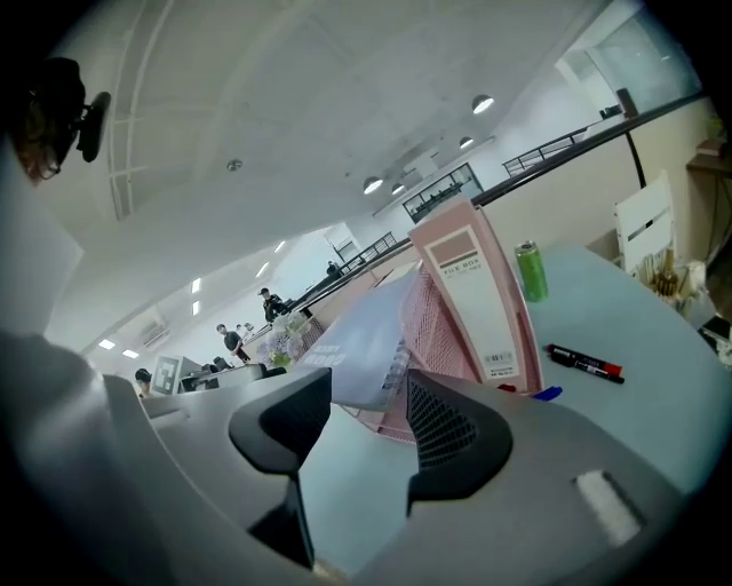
Compute the norm of the vector from the point at (x=438, y=414) to the point at (x=301, y=244). (in feet) 20.3 ft
What distance separates the point at (x=431, y=231) from the point at (x=448, y=133)? (in feet) 21.2 ft
For this image, determine the depth of the point at (x=439, y=145). (in feet) 14.5 ft
